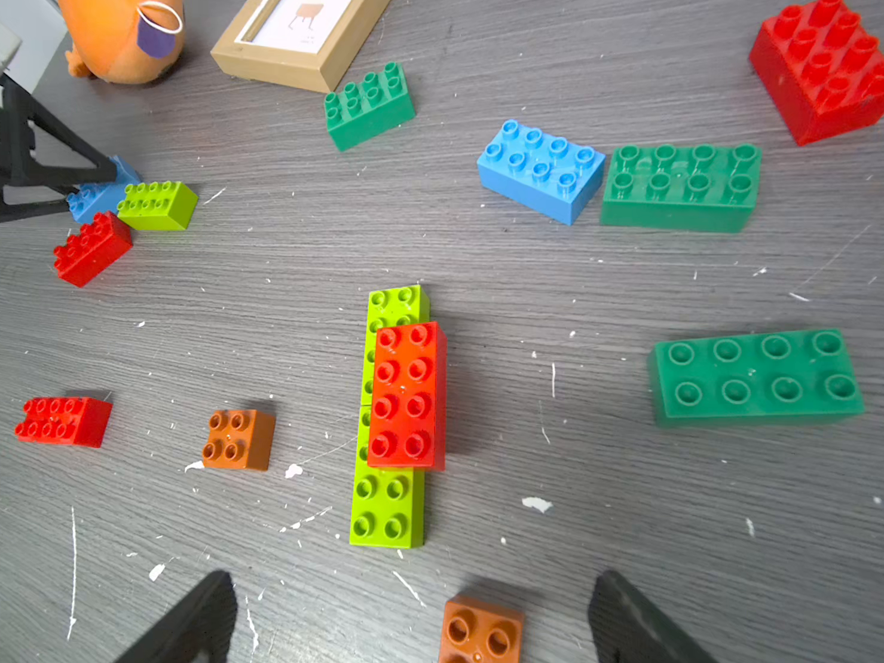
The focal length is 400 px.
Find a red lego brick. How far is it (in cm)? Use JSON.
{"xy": [832, 83], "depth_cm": 17.8}
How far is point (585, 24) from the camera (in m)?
0.268
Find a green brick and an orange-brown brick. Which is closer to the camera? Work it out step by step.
Green brick: pixel (781, 378), depth: about 15.0 cm
Orange-brown brick: pixel (239, 445), depth: about 23.0 cm
Comparison: 15.0 < 23.0
Answer: green brick
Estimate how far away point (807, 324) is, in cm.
17.2
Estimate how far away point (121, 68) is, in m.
0.408
